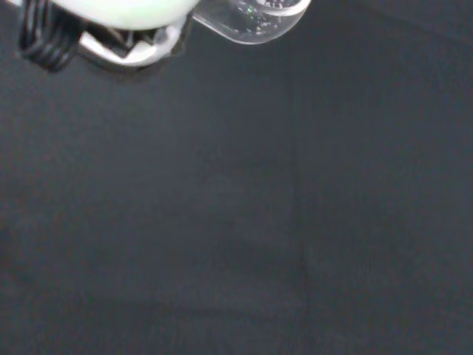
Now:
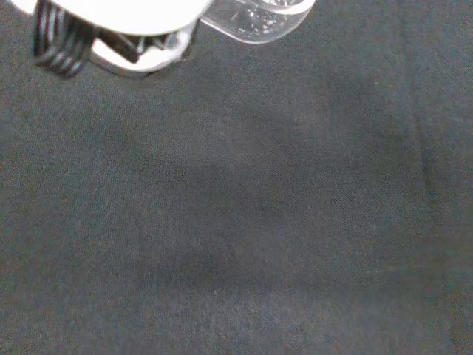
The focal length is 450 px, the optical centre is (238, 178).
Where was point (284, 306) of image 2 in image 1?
[228, 321]
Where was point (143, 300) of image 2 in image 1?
[154, 316]
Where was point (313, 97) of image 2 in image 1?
[246, 207]
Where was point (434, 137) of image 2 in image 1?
[311, 231]
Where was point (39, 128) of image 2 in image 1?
[98, 222]
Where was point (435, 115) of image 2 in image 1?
[313, 218]
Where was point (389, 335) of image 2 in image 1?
[282, 338]
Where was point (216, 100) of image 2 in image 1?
[193, 208]
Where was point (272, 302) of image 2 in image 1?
[221, 319]
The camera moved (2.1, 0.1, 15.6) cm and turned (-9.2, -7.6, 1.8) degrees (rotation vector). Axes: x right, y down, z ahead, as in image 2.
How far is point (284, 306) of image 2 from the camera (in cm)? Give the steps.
Match in image 1: (228, 321)
Lens distortion: small
With the camera's turn undone = (228, 321) rotated by (9.2, 7.6, -1.8) degrees = (291, 245)
Shift in y = 245 − 306 = -61 px
Pixels from centre = 245 − 178 = 67 px
Depth = (focal length × move down − pixels from centre × move ahead) / shift = (450 × 0.1 − 67 × 15.6) / (-61) = (45 − 1045.2) / (-61) = -1000.2 / (-61) = 16.4 cm
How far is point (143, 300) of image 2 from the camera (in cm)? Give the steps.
Match in image 1: (154, 316)
Lens distortion: small
With the camera's turn undone = (154, 316) rotated by (9.2, 7.6, -1.8) degrees = (220, 240)
Shift in x = 220 − 143 = 77 px
Pixels from centre = 220 − 238 = -18 px
Depth = (focal length × move right − pixels from centre × move ahead) / shift = (450 × 2.1 − (-18) × 15.6) / 77 = (945 − (-280.8)) / 77 = 1225.8 / 77 = 15.9 cm
